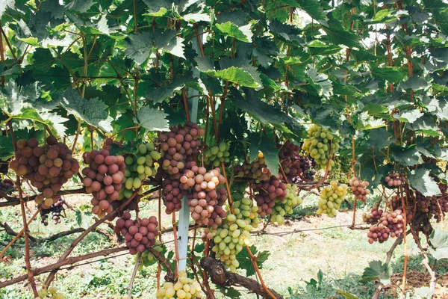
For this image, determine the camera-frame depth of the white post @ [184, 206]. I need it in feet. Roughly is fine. Approx. 5 feet
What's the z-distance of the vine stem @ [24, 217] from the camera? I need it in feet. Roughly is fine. Approx. 5 feet
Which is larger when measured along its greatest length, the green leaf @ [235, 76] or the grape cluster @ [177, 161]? The grape cluster
